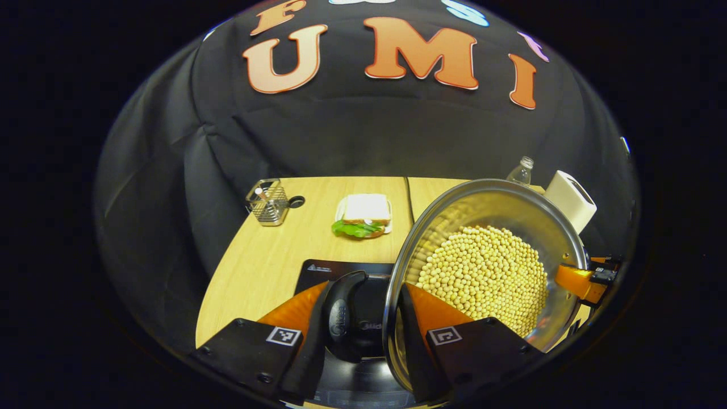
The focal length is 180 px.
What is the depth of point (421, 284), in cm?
16.4
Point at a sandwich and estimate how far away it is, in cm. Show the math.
Location: (364, 220)
Edges: (340, 215), (391, 215)
Apparent size = 391 - 340 = 51 px
True size ≈ 10.9 cm
Depth = focal length × true size / apparent size = 180 × 10.9 / 51 = 38.5 cm
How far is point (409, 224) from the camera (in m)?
0.415
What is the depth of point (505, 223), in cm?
19.6
